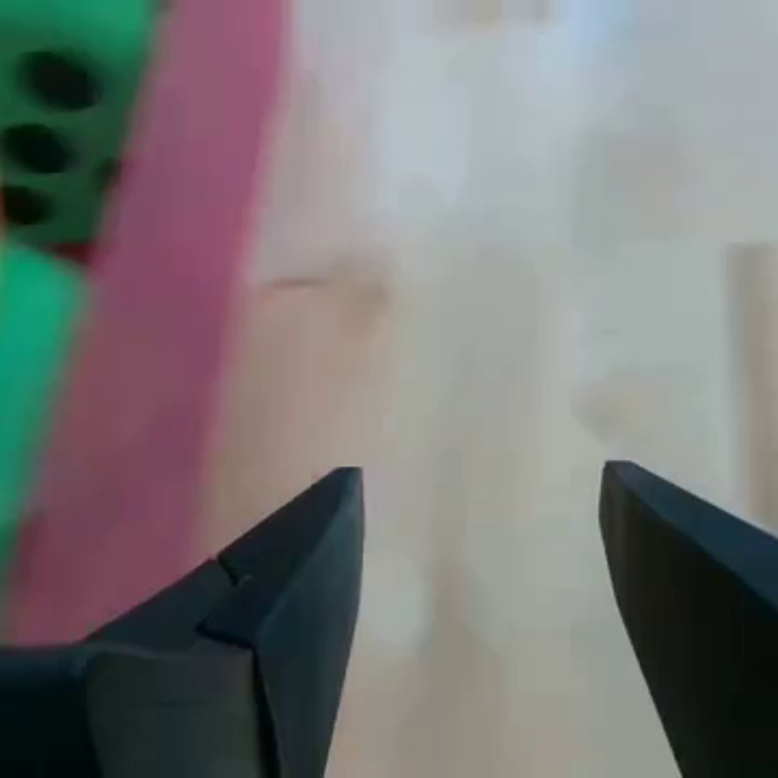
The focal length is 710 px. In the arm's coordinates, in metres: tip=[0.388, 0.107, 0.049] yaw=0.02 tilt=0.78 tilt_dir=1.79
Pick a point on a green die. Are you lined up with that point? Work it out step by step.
Green die: pixel (46, 55)
Where the gripper would land, going straight down: (520, 563)
Error right in the image ≈ -0.086 m
Error up in the image ≈ 0.092 m
Image right, in the arm's axes = (cos(yaw), sin(yaw)) = (cos(0.02), sin(0.02)) = (1.000, 0.020)
Image up, in the arm's axes = (-sin(yaw), cos(yaw)) = (-0.020, 1.000)
Move = error right * image right + error up * image up = -0.086 * (1.000, 0.020) + 0.092 * (-0.020, 1.000) = (-0.088, 0.090) m
Target = tip + move = (0.388, 0.107) + (-0.088, 0.090) = (0.300, 0.197) m
Length of the move = sqrt((-0.088)^2 + 0.090^2) = 0.126 m
Lined up (within 0.02 m)? 0.126 >= 0.02, so no
